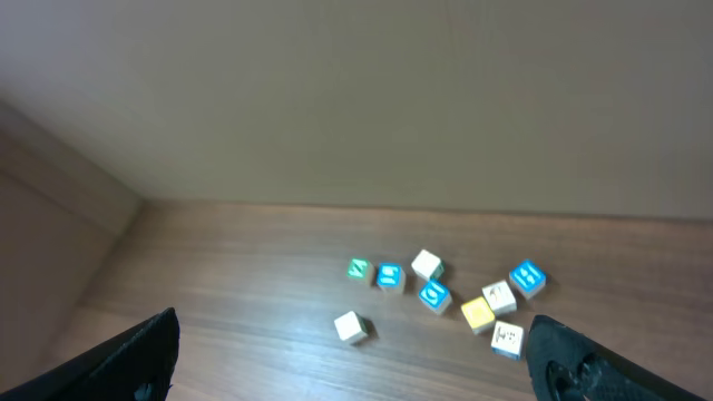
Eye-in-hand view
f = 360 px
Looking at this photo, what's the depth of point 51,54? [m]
The depth is 0.500 m.
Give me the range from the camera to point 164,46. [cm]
42.6 cm.
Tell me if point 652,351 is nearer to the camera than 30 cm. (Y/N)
N
